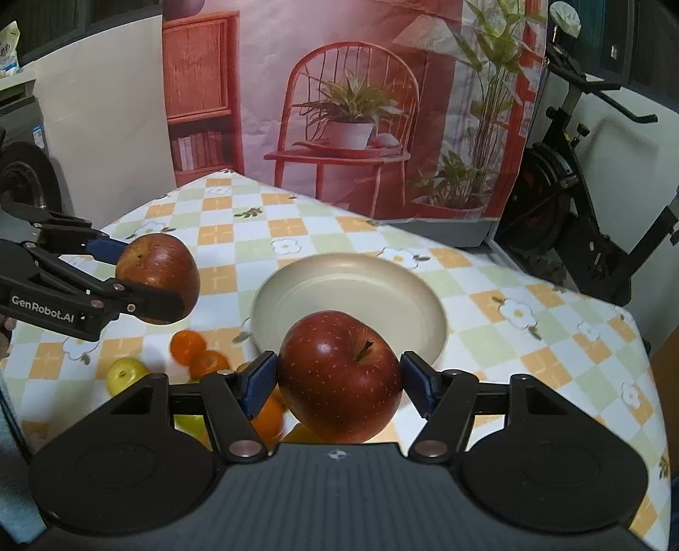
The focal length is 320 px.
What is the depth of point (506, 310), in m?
0.361
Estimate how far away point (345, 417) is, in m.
0.114
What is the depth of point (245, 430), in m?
0.063
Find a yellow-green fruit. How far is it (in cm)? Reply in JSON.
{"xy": [122, 376], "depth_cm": 20.8}
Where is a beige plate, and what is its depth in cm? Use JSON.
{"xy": [381, 288], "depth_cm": 36.8}
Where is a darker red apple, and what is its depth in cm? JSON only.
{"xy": [342, 376], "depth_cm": 11.6}
